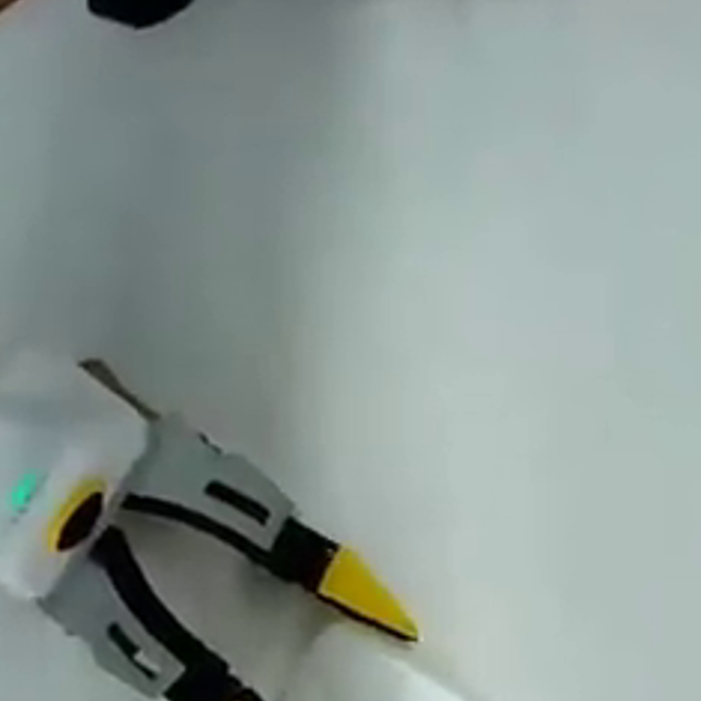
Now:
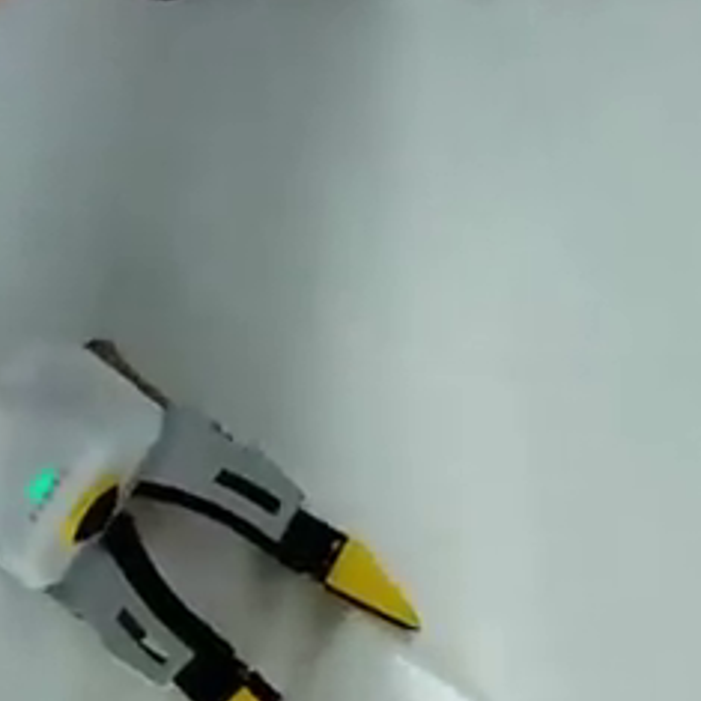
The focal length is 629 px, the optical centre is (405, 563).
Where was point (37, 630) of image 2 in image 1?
[31, 645]
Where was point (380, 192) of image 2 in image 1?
[361, 204]
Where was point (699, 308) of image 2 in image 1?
[683, 306]
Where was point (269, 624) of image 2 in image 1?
[261, 636]
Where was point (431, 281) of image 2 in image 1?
[413, 290]
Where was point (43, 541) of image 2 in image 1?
[25, 544]
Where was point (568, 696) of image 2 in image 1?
[566, 700]
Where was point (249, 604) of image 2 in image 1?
[240, 616]
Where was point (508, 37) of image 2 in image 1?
[484, 48]
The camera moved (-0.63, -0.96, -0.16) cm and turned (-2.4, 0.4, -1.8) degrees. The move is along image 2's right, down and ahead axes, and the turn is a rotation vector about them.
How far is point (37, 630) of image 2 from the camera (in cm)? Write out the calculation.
Same point in image 1: (31, 645)
Lens distortion: too large to triangulate
Depth by eye ≈ 27.8 cm
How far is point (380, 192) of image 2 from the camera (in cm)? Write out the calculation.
Same point in image 1: (361, 204)
Lens distortion: too large to triangulate
Depth by eye ≈ 28.8 cm
